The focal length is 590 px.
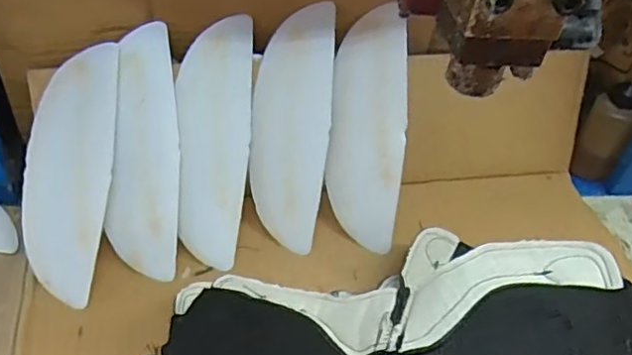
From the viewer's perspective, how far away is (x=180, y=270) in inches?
19.65

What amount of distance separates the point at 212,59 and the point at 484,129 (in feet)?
0.967

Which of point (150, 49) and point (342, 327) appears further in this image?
point (150, 49)

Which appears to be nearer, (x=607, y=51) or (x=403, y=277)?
(x=403, y=277)

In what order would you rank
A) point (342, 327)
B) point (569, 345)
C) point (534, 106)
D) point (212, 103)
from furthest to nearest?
point (534, 106) → point (212, 103) → point (342, 327) → point (569, 345)

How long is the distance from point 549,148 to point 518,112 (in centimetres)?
5.1

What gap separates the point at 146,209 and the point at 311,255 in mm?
149

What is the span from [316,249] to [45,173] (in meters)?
0.241

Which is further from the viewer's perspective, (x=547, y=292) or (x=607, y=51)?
(x=607, y=51)

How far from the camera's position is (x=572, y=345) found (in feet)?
1.041

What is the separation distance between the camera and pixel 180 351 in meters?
0.335

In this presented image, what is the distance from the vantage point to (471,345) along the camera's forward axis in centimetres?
31.7

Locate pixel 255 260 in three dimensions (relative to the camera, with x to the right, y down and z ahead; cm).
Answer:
(-5.3, 7.3, 51.7)

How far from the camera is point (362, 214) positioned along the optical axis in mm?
545

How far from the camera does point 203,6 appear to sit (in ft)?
1.717

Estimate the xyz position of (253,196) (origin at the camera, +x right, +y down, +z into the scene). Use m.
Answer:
(-0.057, 0.018, 0.537)

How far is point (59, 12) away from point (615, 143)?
1.773 feet

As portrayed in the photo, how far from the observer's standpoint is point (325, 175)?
0.552m

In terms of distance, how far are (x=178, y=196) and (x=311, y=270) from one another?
132 mm

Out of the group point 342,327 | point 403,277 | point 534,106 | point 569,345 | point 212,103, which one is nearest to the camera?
point 569,345

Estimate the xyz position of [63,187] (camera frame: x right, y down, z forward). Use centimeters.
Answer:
(-20.9, 0.9, 48.4)

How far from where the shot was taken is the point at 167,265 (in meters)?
0.494

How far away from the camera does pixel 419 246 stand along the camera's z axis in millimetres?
502
